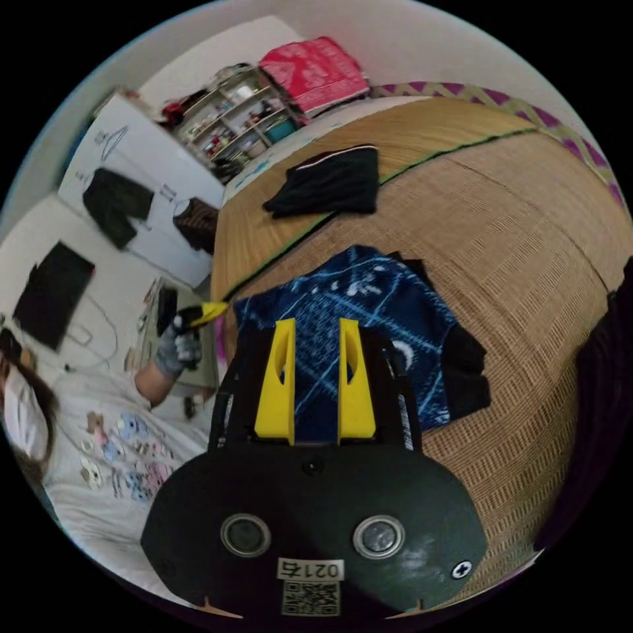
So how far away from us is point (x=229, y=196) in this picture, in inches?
42.1 in
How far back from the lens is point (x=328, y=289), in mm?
309 mm
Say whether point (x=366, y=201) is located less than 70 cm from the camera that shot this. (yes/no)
yes
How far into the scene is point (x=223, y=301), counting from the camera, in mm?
491 mm
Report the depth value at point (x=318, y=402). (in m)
0.242 m
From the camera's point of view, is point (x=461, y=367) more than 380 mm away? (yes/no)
no
